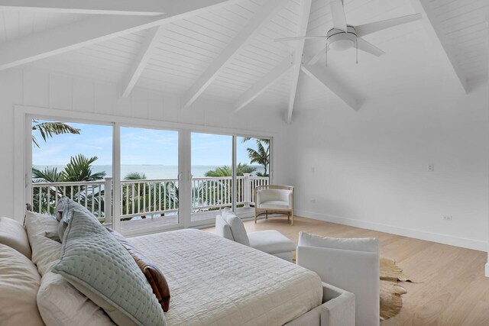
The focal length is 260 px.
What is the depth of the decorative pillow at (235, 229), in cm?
249.4
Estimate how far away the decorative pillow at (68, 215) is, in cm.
157.4
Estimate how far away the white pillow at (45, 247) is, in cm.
143.9
